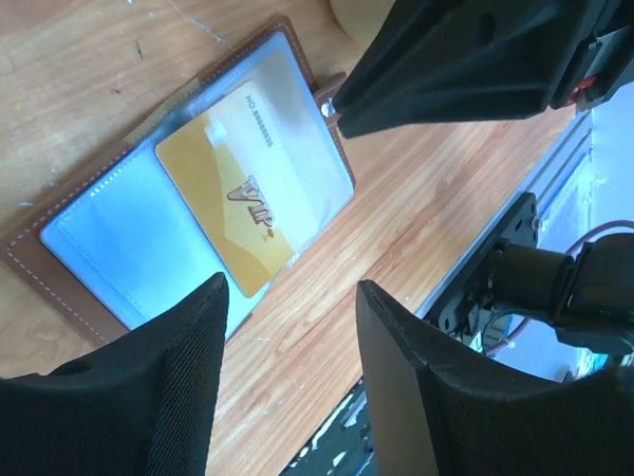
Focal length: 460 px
From the end effector fingertips to the yellow-gold card it is 7cm.
The side offset from the fingertips to the card holder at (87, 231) works out to 7cm left.
